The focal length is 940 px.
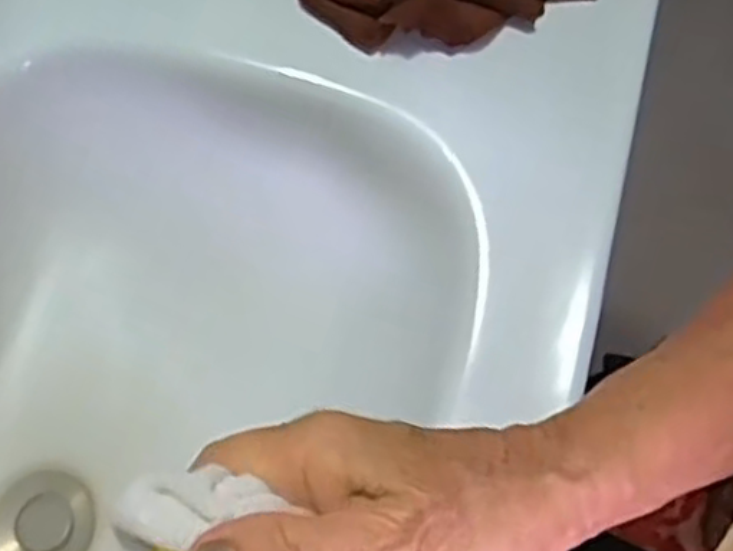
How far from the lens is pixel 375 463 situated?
0.285m

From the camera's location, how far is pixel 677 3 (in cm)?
146.7

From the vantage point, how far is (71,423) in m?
0.575

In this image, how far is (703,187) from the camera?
168.7 centimetres

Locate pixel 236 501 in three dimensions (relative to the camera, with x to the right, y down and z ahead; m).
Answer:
(-0.039, 0.066, 0.288)

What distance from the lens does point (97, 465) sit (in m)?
0.580

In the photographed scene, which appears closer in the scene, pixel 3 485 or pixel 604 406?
pixel 604 406

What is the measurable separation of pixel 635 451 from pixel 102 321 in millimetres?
361

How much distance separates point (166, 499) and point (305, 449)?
4.4cm

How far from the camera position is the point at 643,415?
0.302 metres

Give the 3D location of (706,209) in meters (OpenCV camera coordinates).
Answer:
(0.622, -0.124, 1.714)

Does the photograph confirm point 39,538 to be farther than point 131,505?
Yes

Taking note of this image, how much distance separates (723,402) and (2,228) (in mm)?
398

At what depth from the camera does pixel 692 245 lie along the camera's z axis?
175.7 centimetres

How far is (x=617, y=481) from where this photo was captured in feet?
0.973

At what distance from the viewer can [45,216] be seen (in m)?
0.535

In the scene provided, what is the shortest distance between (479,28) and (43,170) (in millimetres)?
255

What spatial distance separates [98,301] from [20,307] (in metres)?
0.044

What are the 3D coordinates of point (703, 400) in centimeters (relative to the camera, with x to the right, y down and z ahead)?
(11.0, 4.0, 31.4)

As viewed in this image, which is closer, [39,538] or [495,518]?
[495,518]

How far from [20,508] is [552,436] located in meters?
0.382
